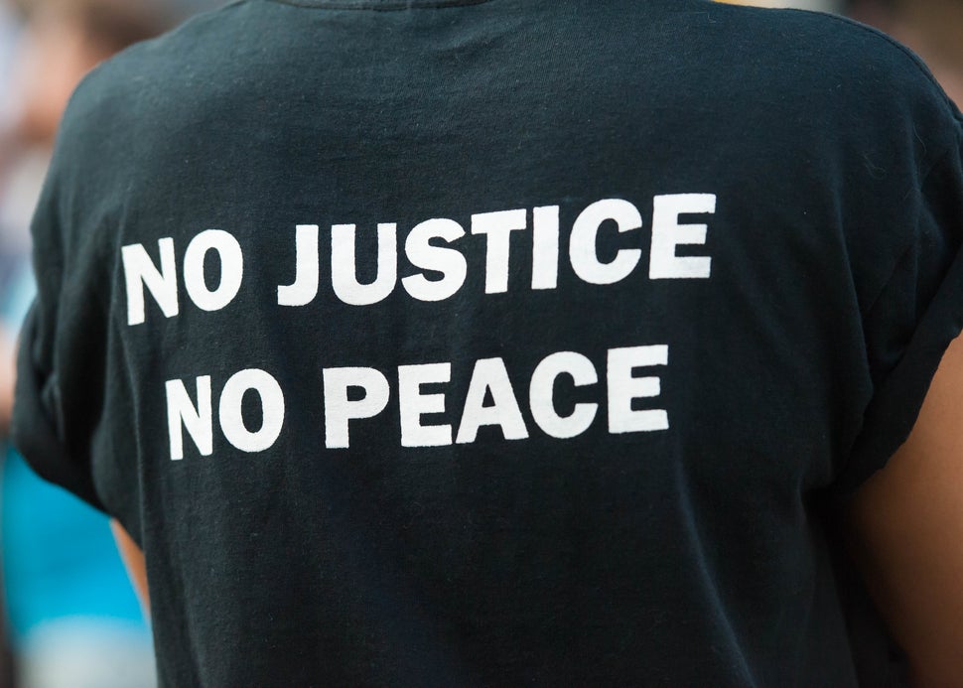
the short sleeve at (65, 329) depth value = 0.783 m
